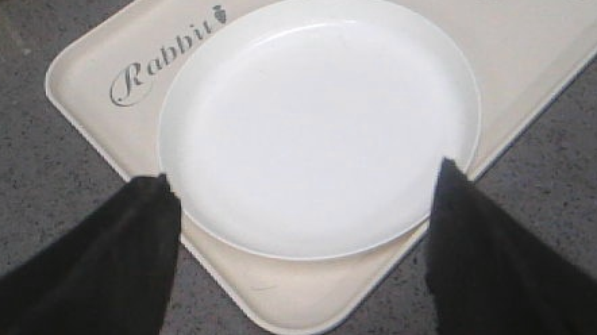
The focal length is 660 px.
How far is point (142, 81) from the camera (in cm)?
43.6
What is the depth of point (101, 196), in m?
0.383
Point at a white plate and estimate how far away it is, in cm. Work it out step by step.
Location: (309, 123)
Edge pixels: (160, 127), (478, 127)
Apparent size = 478 - 160 = 318 px
Real size: about 18.0 cm
Depth = focal length * real size / apparent size = 660 * 18.0 / 318 = 37.4 cm
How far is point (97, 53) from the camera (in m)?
0.458
